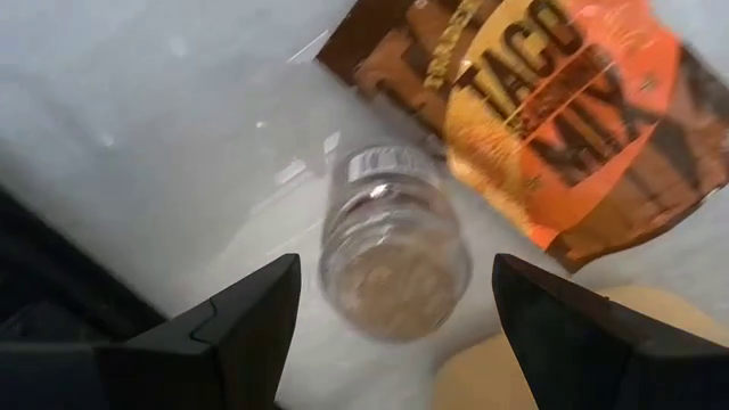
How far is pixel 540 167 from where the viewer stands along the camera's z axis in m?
0.123

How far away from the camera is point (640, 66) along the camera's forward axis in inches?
4.37

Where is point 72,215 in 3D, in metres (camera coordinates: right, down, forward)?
(-0.117, 0.003, 0.145)

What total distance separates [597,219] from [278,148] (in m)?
0.115

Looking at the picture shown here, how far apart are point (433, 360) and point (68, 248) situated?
0.172m

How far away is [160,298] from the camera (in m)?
0.167

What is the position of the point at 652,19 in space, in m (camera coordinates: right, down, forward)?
(0.084, -0.056, 0.108)

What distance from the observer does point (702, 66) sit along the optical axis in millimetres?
113

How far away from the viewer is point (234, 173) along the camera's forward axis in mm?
138

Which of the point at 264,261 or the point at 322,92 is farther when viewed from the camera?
the point at 264,261

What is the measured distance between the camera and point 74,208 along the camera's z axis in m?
0.144

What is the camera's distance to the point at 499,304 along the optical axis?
0.101m

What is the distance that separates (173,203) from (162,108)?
3.7 centimetres

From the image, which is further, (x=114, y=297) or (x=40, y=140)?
(x=114, y=297)

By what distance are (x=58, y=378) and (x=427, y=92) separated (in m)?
0.108

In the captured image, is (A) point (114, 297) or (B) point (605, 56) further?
(A) point (114, 297)

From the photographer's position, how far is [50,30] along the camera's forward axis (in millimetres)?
113

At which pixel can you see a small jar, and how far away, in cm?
(392, 273), 8.9 cm

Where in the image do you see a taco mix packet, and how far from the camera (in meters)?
(570, 125), 0.116 meters
